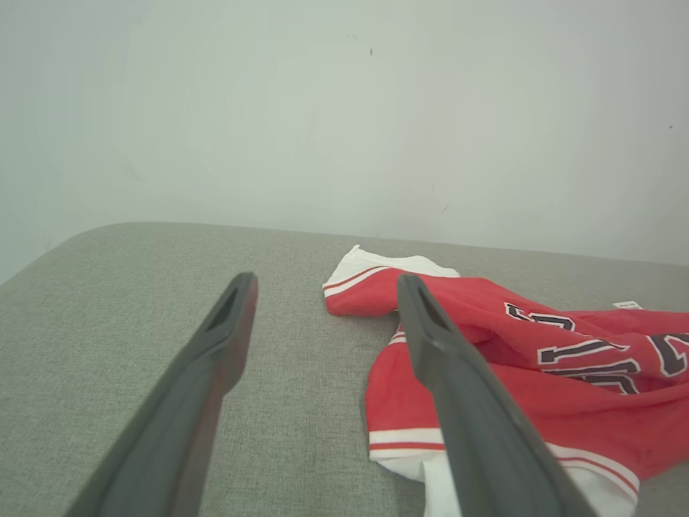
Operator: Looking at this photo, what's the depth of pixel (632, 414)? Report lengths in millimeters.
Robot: ~228 mm.
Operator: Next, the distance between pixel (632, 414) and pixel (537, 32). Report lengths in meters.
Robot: ~0.566 m.
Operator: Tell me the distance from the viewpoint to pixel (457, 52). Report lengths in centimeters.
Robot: ~54.8 cm.
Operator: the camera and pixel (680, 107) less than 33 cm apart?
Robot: Nope.
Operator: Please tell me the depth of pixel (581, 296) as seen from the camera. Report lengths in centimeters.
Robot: ~40.0 cm.
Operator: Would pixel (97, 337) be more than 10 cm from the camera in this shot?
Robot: Yep.
